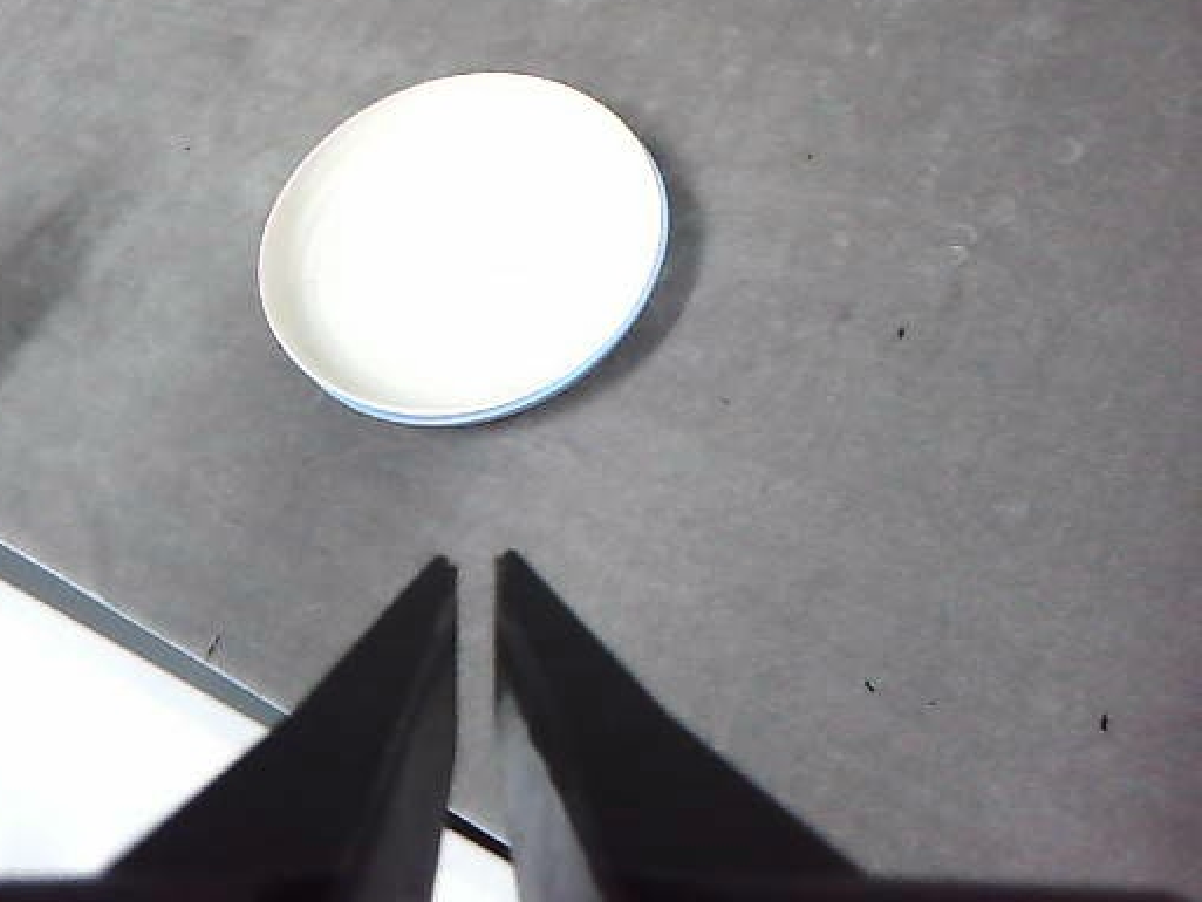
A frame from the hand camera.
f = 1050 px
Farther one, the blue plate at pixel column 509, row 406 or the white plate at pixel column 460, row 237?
The white plate.
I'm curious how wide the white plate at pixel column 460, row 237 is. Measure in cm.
19.7cm.
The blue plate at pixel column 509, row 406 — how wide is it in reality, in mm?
198mm.
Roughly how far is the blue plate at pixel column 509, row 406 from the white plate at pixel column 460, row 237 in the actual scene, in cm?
11.5cm.
